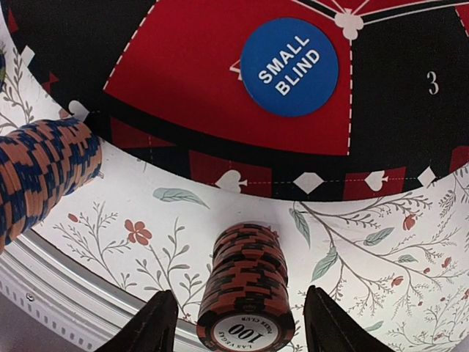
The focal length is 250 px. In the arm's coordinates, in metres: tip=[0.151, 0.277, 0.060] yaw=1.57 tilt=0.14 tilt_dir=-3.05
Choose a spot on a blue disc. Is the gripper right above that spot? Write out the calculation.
Blue disc: pixel (289, 58)
Spot straight below the gripper: (239, 302)
Offset right in the image ≈ 0.026 m
Offset up in the image ≈ 0.097 m
Image right, in the arm's axes = (cos(yaw), sin(yaw)) = (cos(1.57), sin(1.57)) = (0.001, 1.000)
Image up, in the arm's axes = (-sin(yaw), cos(yaw)) = (-1.000, 0.001)
Move = offset right · image right + offset up · image up = 0.026 · (0.001, 1.000) + 0.097 · (-1.000, 0.001) = (-0.097, 0.026) m
Target = tip + move = (0.151, 0.277) + (-0.097, 0.026) = (0.054, 0.303) m
Distance to move = √((-0.097)² + 0.026²) = 0.100 m
Lined up (within 0.02 m)? 0.100 ≥ 0.02, so no
